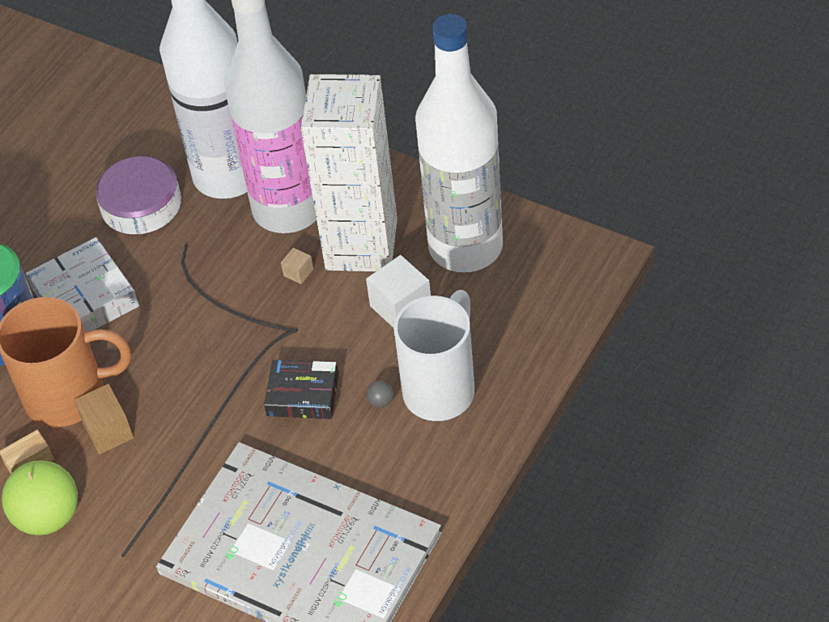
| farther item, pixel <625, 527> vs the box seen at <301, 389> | Pixel <625, 527> |
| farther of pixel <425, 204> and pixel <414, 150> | Pixel <414, 150> |
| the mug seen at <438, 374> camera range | 1.62 m |
